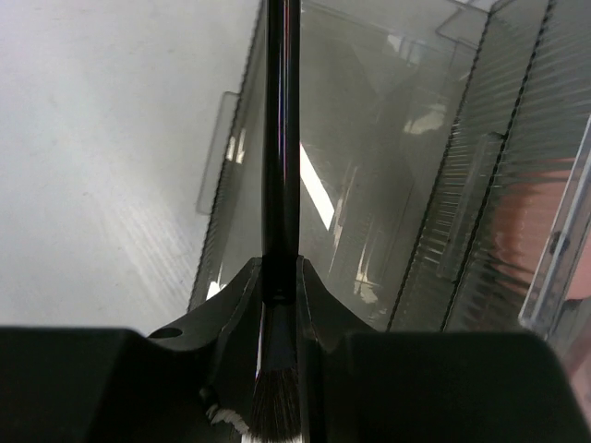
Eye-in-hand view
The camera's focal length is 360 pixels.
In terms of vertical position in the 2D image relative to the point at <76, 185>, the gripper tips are further down.
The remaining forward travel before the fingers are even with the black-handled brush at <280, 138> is 22 millimeters.
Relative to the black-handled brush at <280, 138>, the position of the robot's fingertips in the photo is lower.
